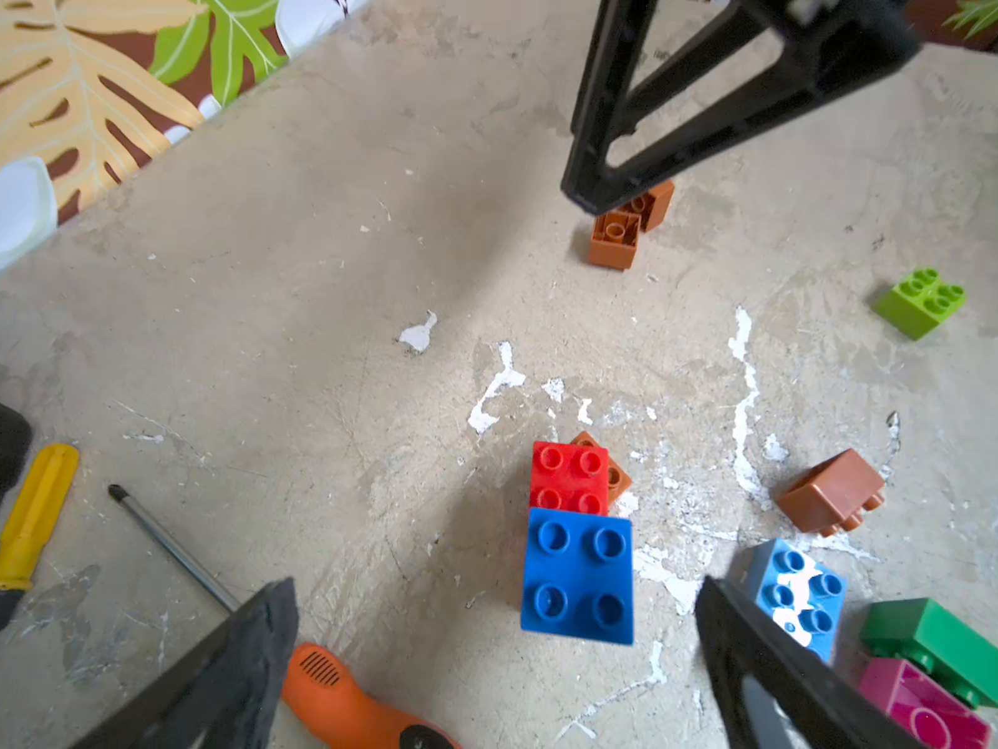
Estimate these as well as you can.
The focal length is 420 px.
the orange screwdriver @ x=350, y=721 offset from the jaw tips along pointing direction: 1.0 in
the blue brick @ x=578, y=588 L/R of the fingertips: right
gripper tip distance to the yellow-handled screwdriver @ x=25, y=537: 10.7 in
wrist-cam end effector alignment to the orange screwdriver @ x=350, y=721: left by 2.4 in / down by 4.1 in
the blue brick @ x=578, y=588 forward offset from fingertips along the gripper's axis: 0.7 in
